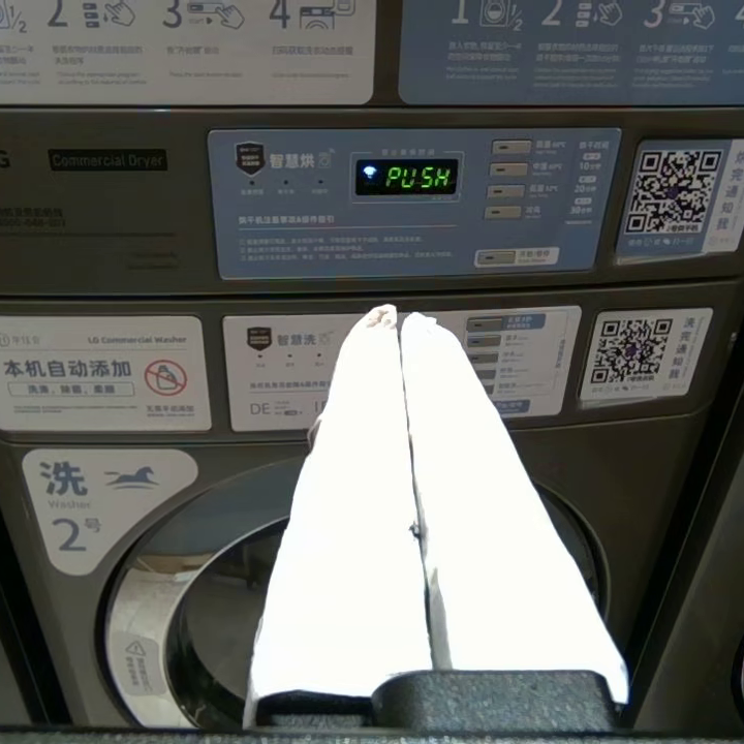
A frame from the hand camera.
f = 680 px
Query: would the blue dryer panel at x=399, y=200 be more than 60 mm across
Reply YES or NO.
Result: YES
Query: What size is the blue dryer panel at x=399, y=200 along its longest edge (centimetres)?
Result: The maximum extent of the blue dryer panel at x=399, y=200 is roughly 28.0 cm.
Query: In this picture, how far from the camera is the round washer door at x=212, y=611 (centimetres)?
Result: The depth of the round washer door at x=212, y=611 is 69.3 cm.
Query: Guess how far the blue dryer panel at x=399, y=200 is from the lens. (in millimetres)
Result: The blue dryer panel at x=399, y=200 sits 470 mm from the camera.
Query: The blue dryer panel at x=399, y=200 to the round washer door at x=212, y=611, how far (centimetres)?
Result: The blue dryer panel at x=399, y=200 and the round washer door at x=212, y=611 are 45.7 cm apart.
